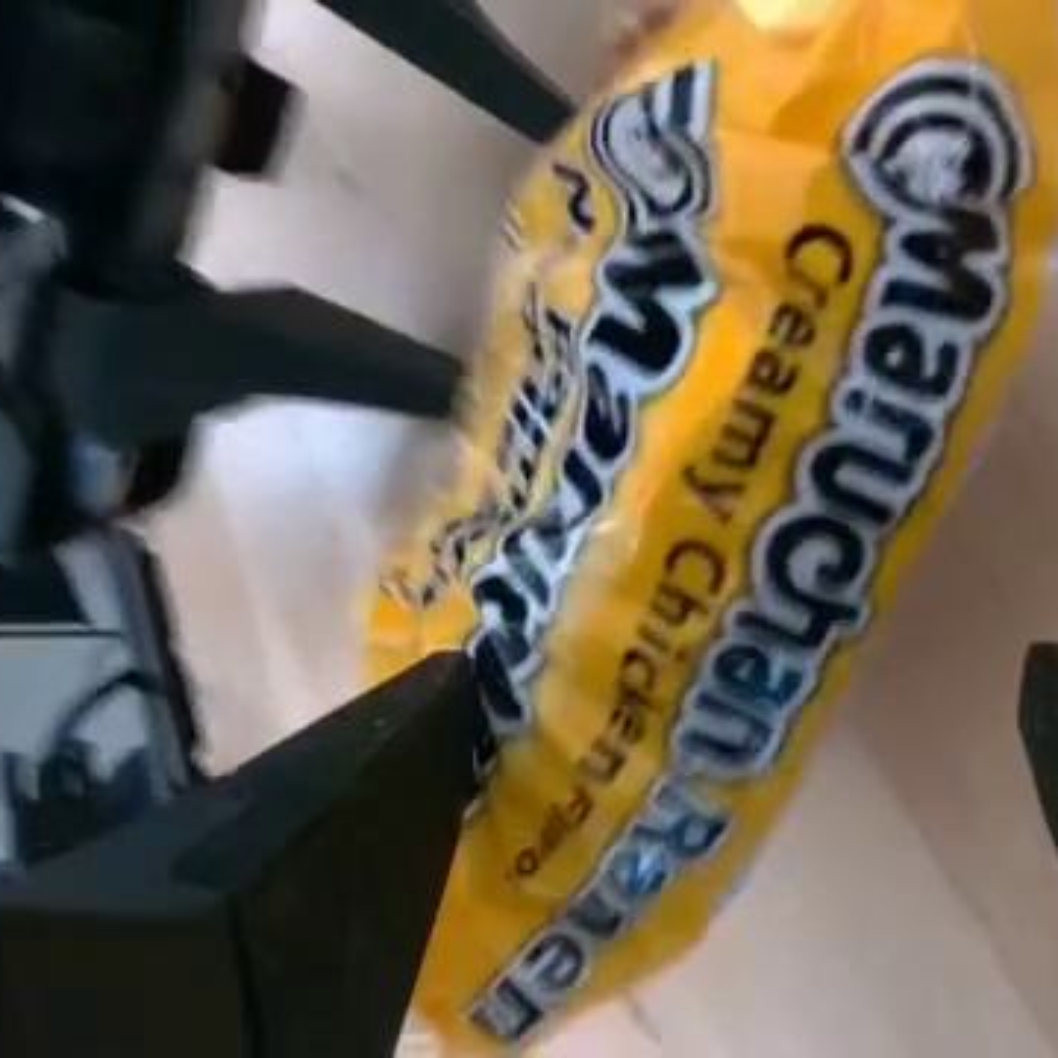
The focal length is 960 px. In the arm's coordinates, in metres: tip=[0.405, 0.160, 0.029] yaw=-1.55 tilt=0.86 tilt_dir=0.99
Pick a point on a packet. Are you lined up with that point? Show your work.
Packet: at (733, 504)
Where the gripper would land if it went straight down: (746, 694)
Gap right in the picture ≈ 0.012 m
Gap up in the picture ≈ 0.019 m
Picture right, in the arm's axes = (cos(yaw), sin(yaw)) = (cos(-1.55), sin(-1.55)) = (0.021, -1.000)
Picture up, in the arm's axes = (-sin(yaw), cos(yaw)) = (1.000, 0.021)
Move = gap right * picture right + gap up * picture up = 0.012 * (0.021, -1.000) + 0.019 * (1.000, 0.021) = (0.019, -0.012) m
Target = tip + move = (0.405, 0.160) + (0.019, -0.012) = (0.424, 0.148) m
Distance to move = sqrt(0.019^2 + (-0.012)^2) = 0.022 m
Lined up (within 0.02 m)? 0.022 >= 0.02, so no
